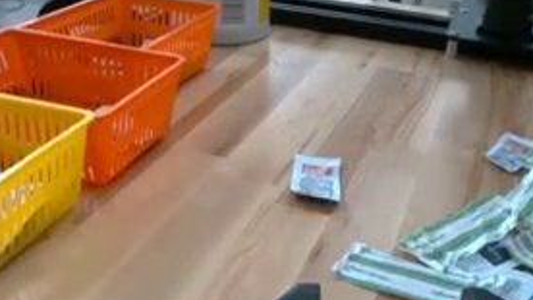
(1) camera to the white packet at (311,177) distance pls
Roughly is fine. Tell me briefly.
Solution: About 17 inches from the camera.
